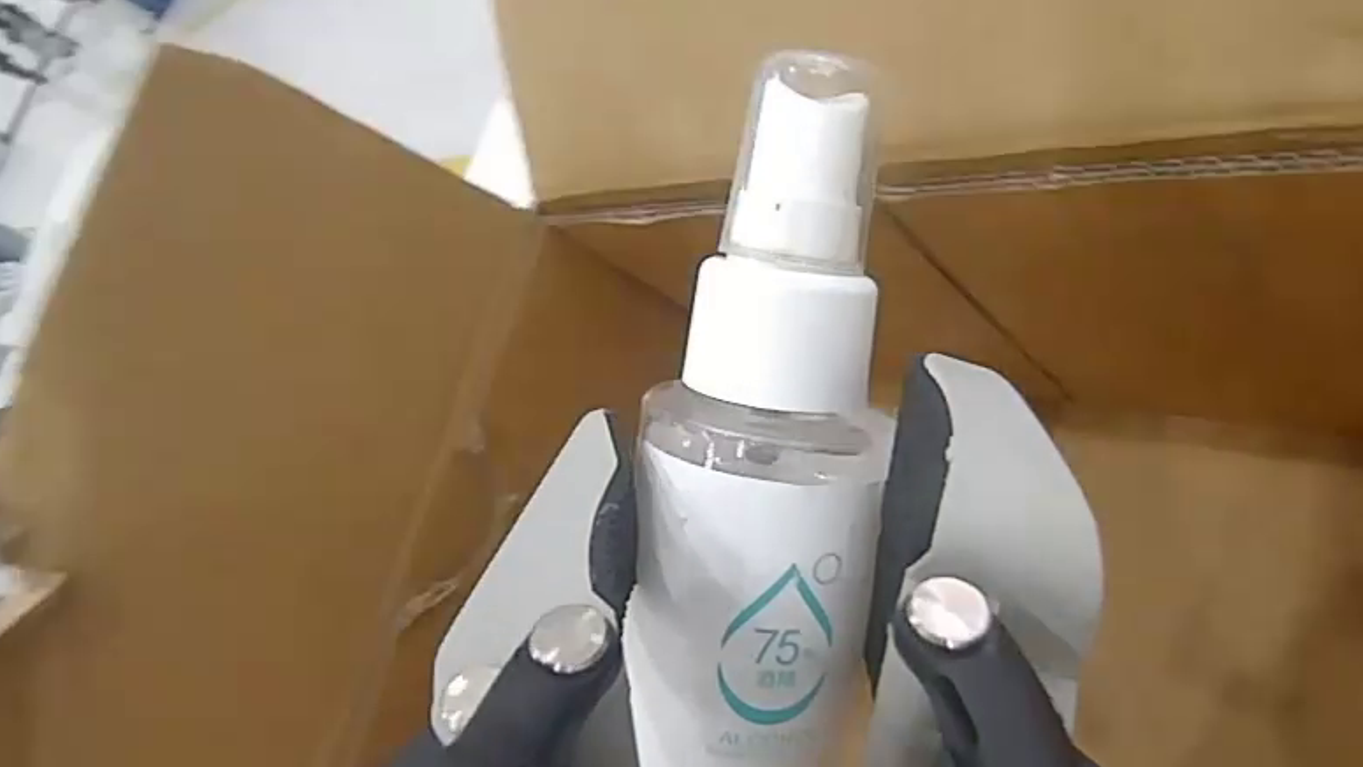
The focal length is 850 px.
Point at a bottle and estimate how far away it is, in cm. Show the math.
Position in the image: (757, 454)
Endpoints: (639, 501), (874, 533)
Size in pixels = √((874 − 639)² + (533 − 501)²) = 237 px
Real size ≈ 3.3 cm
Depth = focal length × real size / size in pixels = 850 × 3.3 / 237 = 11.8 cm
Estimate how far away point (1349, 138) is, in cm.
13.0
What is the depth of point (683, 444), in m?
0.115
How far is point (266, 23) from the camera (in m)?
3.427
